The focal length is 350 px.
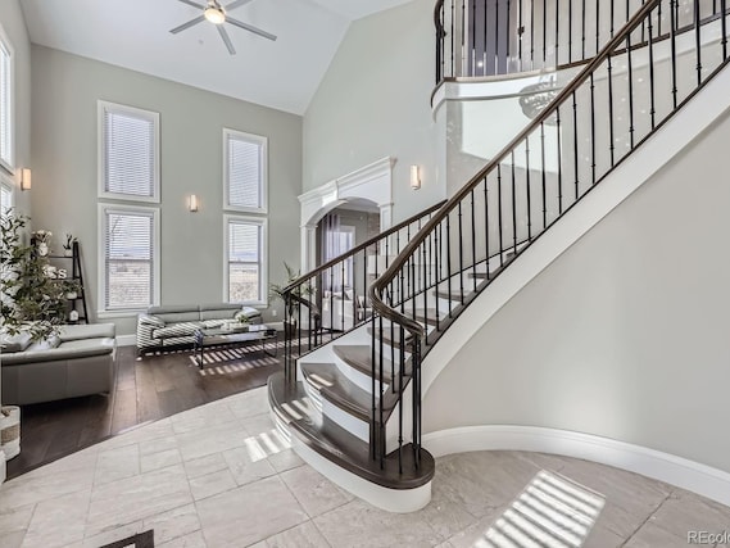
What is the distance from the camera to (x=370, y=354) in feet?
9.34

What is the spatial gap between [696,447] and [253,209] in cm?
684

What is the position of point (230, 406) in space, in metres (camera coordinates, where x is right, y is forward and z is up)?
(-1.30, 3.37, -1.27)

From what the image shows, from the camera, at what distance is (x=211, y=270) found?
21.6ft

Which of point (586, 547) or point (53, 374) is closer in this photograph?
point (586, 547)

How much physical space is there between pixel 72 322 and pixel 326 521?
5.45m

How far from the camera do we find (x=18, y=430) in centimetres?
243

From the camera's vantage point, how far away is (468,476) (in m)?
2.26

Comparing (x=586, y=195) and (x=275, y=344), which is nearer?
(x=586, y=195)

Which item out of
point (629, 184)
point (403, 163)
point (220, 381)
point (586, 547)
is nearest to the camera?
point (586, 547)

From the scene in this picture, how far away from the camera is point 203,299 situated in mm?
6488

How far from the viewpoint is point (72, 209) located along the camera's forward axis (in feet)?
17.7

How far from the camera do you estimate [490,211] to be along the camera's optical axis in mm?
3862

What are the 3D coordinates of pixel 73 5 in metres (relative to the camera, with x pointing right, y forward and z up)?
(-4.06, 4.85, 3.74)

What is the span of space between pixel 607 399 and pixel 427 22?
4.65 meters

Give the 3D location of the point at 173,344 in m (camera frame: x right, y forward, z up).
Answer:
(-2.96, 5.41, -1.09)

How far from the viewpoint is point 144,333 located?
5248 millimetres

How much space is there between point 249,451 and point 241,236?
16.7 ft

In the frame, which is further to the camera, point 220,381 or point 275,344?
point 275,344

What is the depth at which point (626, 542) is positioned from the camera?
5.69ft

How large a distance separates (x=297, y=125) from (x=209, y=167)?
2127 millimetres

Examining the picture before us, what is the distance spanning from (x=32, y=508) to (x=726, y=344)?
3942 mm

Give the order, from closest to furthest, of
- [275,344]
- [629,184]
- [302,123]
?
1. [629,184]
2. [275,344]
3. [302,123]
